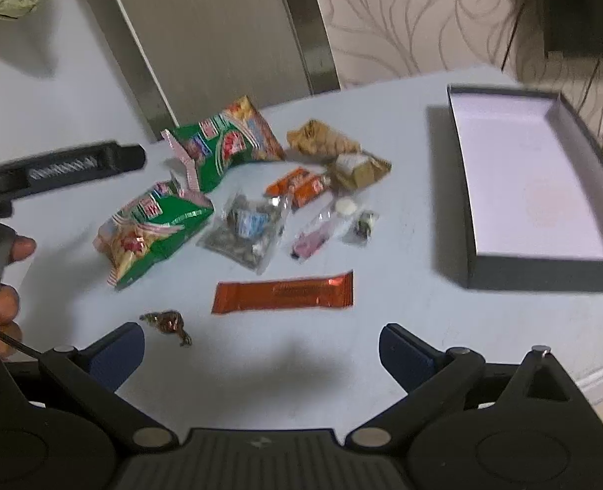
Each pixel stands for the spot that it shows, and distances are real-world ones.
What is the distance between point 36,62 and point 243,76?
1.508 ft

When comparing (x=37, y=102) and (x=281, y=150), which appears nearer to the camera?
(x=281, y=150)

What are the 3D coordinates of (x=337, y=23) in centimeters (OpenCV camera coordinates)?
(7.8, -42.2, 61.8)

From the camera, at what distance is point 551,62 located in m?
0.645

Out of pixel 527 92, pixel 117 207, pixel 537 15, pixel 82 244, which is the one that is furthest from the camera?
pixel 537 15

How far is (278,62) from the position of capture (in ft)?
2.048

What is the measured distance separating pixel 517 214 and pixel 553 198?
0.176 ft

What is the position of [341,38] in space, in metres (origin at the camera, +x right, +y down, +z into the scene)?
(0.086, -0.399, 0.643)

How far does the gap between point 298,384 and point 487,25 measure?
30.08 inches

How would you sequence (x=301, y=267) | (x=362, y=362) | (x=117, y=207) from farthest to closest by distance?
(x=117, y=207)
(x=301, y=267)
(x=362, y=362)

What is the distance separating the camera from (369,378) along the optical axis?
0.833ft

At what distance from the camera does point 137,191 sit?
1.714 feet

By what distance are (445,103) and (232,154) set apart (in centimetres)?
32.2

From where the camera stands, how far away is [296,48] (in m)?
0.606

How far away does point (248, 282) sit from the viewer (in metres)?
0.333

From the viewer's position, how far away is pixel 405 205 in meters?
0.368

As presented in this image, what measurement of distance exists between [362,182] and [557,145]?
0.887ft

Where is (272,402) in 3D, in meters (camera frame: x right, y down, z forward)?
(-0.020, 0.116, 0.256)

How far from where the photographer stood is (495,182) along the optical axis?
1.170ft

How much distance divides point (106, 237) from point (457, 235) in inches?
14.49

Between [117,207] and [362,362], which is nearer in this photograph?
[362,362]

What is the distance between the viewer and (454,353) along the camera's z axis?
9.3 centimetres

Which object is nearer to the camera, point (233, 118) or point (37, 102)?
point (233, 118)
